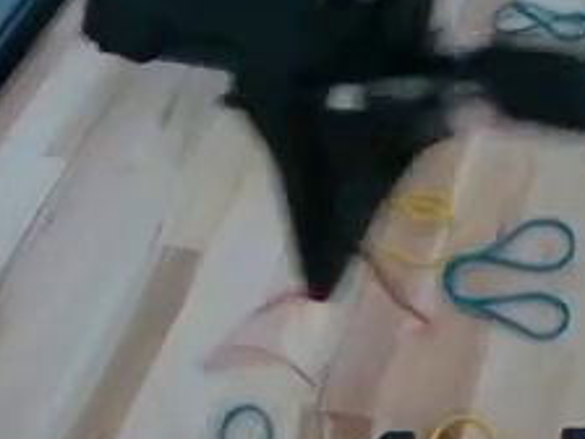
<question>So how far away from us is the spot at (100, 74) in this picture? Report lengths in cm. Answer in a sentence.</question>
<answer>The picture puts the spot at (100, 74) at a depth of 64.8 centimeters.</answer>
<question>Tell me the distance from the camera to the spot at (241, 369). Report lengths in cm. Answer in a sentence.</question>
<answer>Looking through the camera, the spot at (241, 369) is about 44.9 centimeters away.</answer>
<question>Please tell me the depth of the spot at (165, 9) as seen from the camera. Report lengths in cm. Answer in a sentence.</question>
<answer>The spot at (165, 9) is at a depth of 29.6 centimeters.</answer>
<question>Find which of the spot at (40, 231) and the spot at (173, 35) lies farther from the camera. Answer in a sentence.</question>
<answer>Given the spot at (40, 231) and the spot at (173, 35), the farther one from the lens is the spot at (40, 231).</answer>
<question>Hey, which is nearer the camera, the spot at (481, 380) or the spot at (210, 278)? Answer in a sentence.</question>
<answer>From the camera's viewpoint, the closer of the spot at (481, 380) and the spot at (210, 278) is the spot at (481, 380).</answer>
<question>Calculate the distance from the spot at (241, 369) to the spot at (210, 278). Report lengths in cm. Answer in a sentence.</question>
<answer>distance from the spot at (241, 369) to the spot at (210, 278) is roughly 6.8 centimeters</answer>
